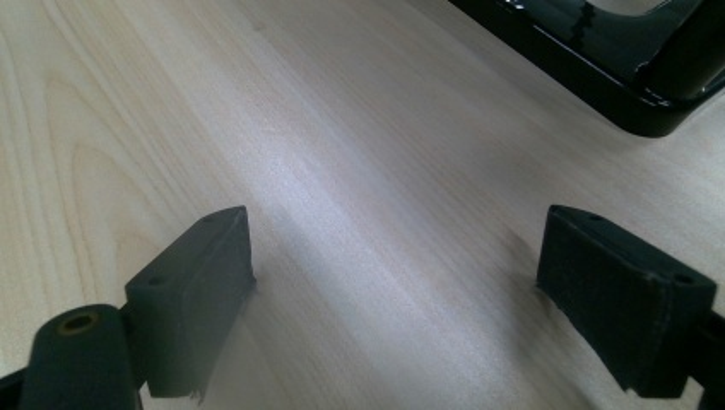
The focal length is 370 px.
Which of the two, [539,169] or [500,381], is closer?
[500,381]

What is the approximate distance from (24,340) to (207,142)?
7.3cm

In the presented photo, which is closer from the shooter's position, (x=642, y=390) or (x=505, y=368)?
(x=642, y=390)

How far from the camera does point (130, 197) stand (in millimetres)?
117

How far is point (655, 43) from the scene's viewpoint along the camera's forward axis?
0.13 m

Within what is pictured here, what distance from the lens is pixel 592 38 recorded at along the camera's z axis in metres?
0.13

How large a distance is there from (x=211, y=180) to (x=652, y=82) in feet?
0.47

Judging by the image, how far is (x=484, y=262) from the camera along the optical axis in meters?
0.10

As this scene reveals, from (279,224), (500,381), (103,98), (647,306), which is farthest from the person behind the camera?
(103,98)

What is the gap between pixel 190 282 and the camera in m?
0.06

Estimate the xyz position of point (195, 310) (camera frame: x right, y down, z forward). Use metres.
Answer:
(-0.028, 0.018, 0.062)

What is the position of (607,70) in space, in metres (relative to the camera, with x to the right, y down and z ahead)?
(0.082, -0.044, 0.123)

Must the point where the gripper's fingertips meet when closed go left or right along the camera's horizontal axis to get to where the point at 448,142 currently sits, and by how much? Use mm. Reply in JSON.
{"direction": "right", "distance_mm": 20}

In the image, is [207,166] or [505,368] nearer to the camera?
[505,368]

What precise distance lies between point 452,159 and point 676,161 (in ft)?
0.24

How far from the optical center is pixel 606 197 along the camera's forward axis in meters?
0.11

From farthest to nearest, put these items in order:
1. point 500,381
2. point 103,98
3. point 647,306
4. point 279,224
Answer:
1. point 103,98
2. point 279,224
3. point 500,381
4. point 647,306

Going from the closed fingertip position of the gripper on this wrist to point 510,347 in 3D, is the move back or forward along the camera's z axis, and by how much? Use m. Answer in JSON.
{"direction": "back", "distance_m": 0.019}

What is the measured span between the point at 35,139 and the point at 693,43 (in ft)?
0.69

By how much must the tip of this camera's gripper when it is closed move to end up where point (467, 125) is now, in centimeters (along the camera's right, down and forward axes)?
(2.8, -3.4, 1.6)

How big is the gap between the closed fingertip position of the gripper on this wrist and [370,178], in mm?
17

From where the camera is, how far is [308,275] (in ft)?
0.34

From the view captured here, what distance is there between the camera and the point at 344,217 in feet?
0.37

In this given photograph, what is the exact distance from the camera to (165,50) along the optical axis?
150 millimetres

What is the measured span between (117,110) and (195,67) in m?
0.03

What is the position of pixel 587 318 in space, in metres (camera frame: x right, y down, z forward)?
(0.045, 0.023, 0.074)

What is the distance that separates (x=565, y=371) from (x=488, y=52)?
0.377ft
